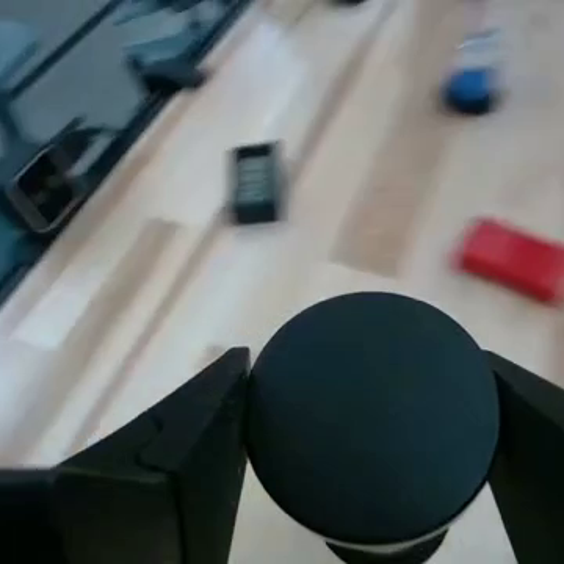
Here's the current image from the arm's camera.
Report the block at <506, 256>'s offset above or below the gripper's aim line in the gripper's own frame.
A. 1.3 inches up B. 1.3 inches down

B. 1.3 inches down

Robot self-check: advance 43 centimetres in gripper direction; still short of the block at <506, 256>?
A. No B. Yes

A. No

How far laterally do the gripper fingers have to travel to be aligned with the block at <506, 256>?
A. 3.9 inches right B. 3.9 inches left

A. 3.9 inches right

